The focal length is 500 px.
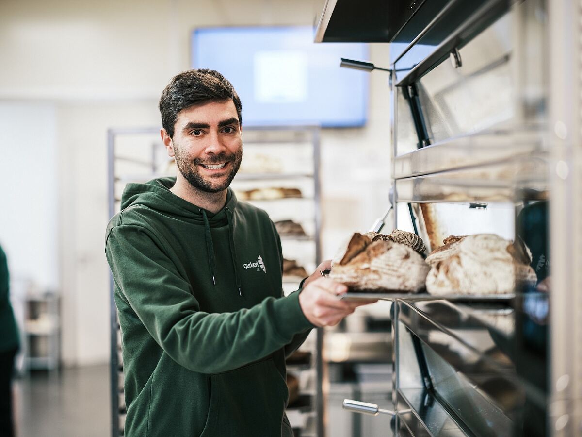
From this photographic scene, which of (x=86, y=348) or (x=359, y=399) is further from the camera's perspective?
(x=86, y=348)

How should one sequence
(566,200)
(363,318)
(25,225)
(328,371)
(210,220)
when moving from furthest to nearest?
(25,225) > (363,318) > (328,371) > (210,220) > (566,200)

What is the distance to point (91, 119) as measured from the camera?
4.98m

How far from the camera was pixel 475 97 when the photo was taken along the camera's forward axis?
121 cm

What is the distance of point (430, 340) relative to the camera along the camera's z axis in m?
1.11

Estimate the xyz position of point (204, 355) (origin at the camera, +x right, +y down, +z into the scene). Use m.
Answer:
(-0.17, 0.27, 0.99)

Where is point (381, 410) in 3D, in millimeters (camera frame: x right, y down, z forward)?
(240, 506, 1326)

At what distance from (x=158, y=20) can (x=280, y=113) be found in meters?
1.49

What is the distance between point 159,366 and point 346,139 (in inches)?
147

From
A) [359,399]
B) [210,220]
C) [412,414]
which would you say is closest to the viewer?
[412,414]

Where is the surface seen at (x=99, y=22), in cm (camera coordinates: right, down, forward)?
(-180, -185, 472)

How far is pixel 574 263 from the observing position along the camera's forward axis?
0.57 meters

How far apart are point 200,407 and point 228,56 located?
146 inches

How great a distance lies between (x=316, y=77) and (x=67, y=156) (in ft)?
8.45

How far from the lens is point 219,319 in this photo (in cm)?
100

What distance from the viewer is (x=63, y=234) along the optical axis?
4918 mm

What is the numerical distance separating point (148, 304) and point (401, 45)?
0.90 metres

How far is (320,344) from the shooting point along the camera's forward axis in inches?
112

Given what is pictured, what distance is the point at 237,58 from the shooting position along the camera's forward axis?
4395mm

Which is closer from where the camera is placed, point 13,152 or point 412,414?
point 412,414

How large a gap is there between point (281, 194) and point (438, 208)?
6.26 feet

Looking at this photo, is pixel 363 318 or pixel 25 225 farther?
pixel 25 225

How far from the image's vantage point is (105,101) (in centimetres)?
490
